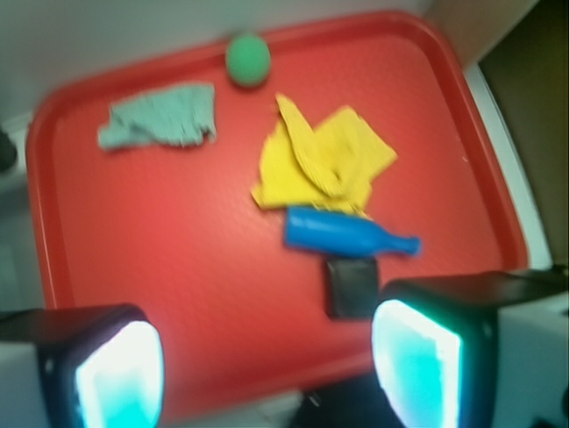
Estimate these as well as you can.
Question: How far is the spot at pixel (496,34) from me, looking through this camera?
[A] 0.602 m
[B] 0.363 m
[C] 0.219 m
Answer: [C]

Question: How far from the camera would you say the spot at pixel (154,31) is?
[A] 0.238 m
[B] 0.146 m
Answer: [A]

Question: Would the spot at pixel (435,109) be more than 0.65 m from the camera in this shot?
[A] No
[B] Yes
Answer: [A]

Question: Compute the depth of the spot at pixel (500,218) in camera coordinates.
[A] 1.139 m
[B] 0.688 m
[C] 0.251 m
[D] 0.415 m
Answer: [C]

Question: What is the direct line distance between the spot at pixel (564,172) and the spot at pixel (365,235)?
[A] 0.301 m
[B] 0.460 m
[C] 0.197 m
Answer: [C]

